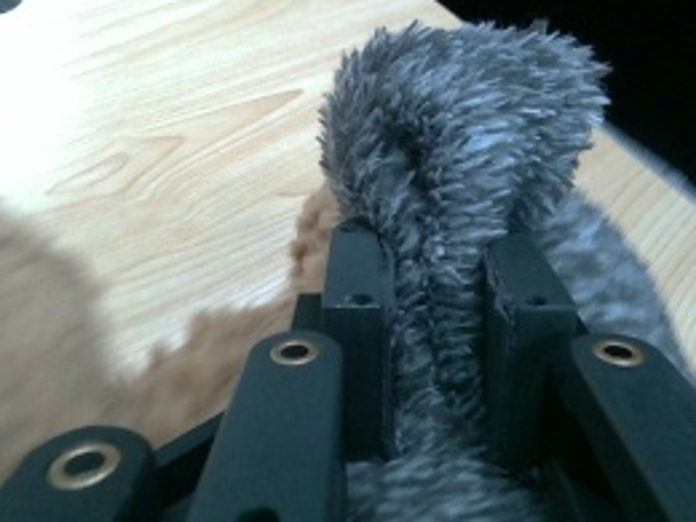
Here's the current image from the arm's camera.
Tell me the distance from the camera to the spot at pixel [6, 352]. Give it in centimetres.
19.5 centimetres or so.
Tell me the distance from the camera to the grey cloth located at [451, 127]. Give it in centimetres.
10.2 centimetres or so.
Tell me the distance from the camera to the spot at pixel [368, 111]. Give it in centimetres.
11.0 centimetres or so.
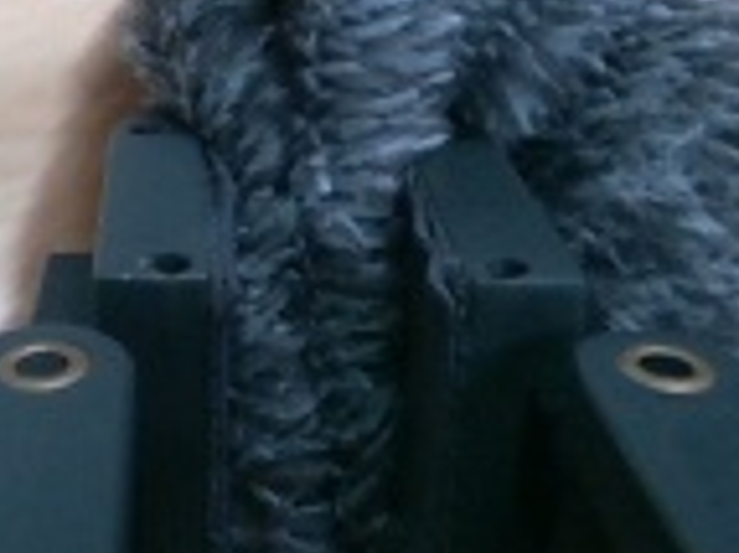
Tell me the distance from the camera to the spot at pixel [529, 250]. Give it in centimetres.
8.8 centimetres or so.
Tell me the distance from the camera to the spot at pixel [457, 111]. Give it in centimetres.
10.8 centimetres or so.
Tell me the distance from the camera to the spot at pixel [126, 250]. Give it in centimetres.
8.4 centimetres or so.
